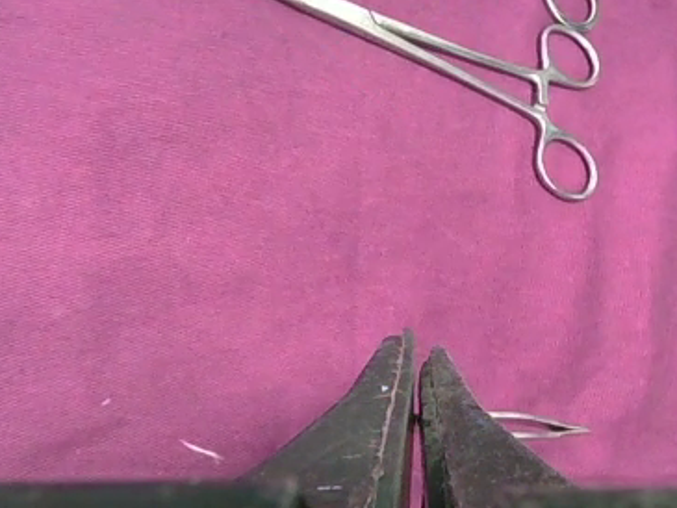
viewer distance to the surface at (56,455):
16.1 centimetres.
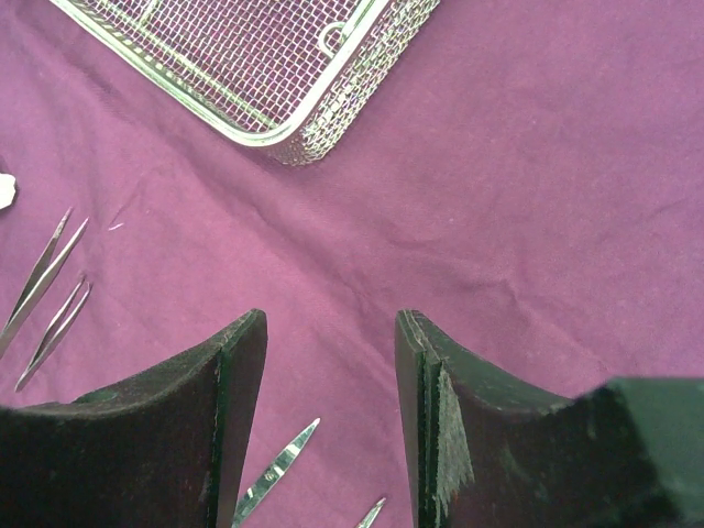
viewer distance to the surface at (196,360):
9.4 centimetres.
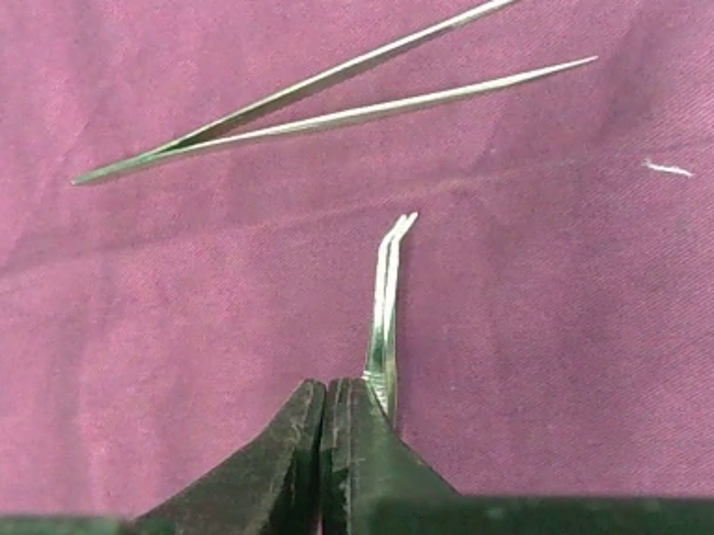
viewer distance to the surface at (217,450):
19.4 centimetres.
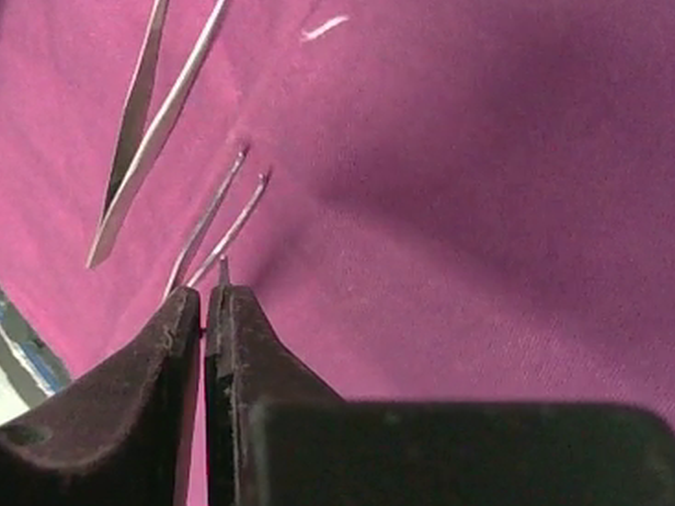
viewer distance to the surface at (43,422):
7.4 centimetres.
